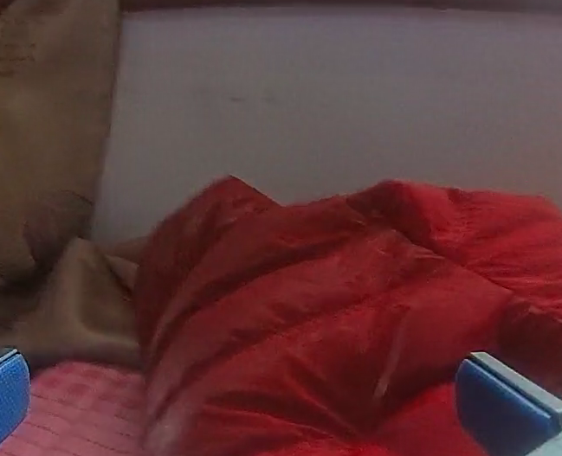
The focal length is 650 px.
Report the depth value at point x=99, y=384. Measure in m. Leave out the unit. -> 0.530
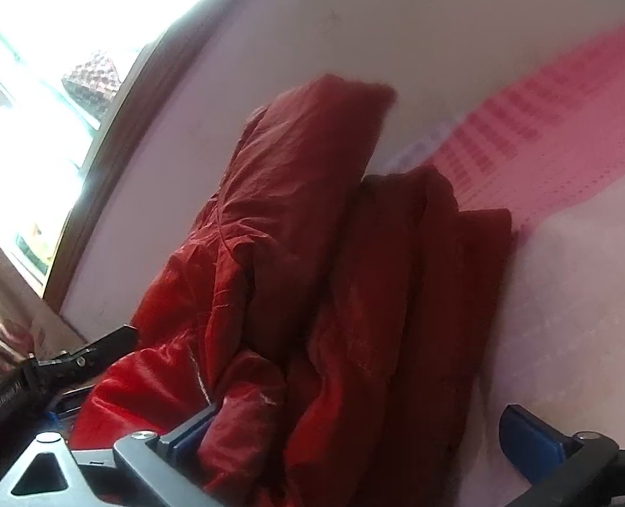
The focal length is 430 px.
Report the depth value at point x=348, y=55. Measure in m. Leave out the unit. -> 0.502
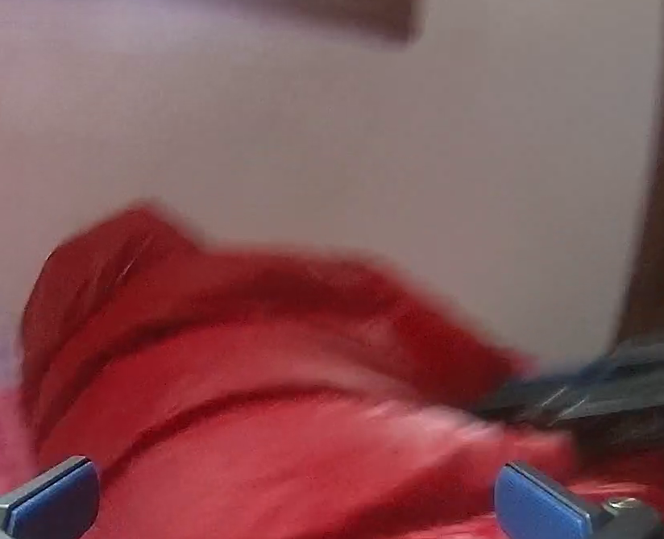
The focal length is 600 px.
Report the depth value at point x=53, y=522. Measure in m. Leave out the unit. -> 0.103
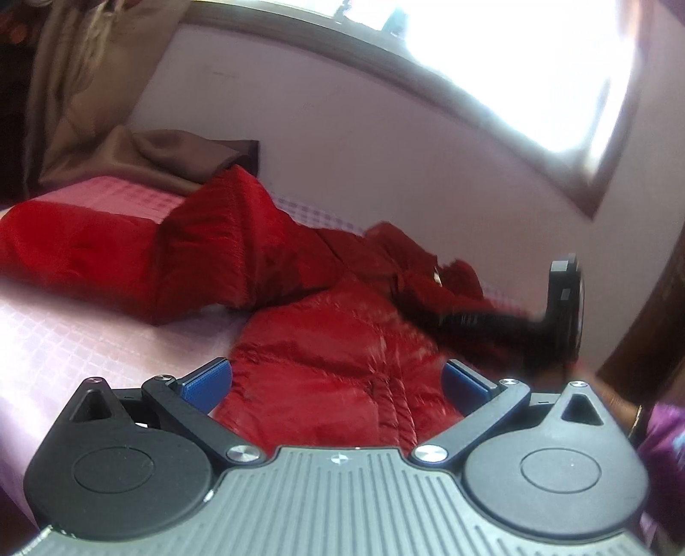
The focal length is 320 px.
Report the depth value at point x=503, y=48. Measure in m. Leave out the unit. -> 0.565
